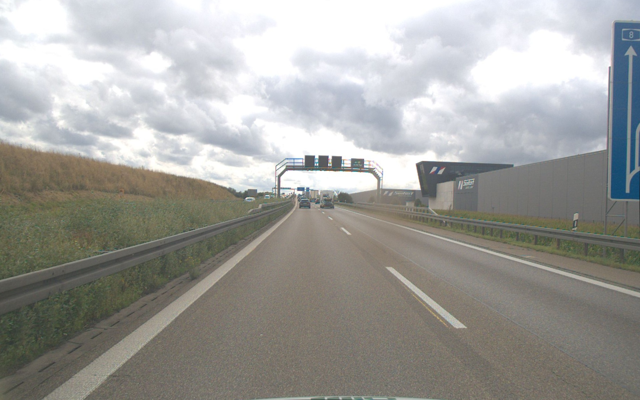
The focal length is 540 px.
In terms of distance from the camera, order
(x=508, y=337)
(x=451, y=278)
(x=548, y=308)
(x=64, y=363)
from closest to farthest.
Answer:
(x=64, y=363) → (x=508, y=337) → (x=548, y=308) → (x=451, y=278)

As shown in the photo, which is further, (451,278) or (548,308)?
(451,278)

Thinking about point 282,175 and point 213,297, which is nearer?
point 213,297

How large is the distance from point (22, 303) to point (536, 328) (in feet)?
18.7

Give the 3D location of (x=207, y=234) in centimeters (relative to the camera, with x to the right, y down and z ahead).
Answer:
(-304, 92, 1390)

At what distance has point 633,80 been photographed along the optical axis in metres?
18.2

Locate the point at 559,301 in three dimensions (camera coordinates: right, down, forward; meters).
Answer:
(3.75, 1.60, 8.61)

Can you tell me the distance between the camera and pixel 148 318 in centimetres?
706

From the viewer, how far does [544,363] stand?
17.2 ft

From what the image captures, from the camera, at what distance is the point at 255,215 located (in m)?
26.7

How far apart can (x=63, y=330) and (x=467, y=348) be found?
169 inches

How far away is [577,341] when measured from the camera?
6.04 meters

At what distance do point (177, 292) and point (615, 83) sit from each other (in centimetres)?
1625

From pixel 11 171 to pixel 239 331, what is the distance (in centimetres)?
4810

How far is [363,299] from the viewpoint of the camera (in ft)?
28.2

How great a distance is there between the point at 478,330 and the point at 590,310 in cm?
250

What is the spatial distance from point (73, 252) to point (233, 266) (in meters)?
6.67

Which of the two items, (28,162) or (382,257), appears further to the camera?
(28,162)

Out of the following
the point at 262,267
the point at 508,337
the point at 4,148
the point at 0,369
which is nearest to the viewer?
the point at 0,369

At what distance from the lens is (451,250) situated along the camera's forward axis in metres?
17.5

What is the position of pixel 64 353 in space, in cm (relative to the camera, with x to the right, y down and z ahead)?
(-266, 152, 548)

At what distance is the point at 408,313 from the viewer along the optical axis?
7.48 meters

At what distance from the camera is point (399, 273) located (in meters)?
11.7
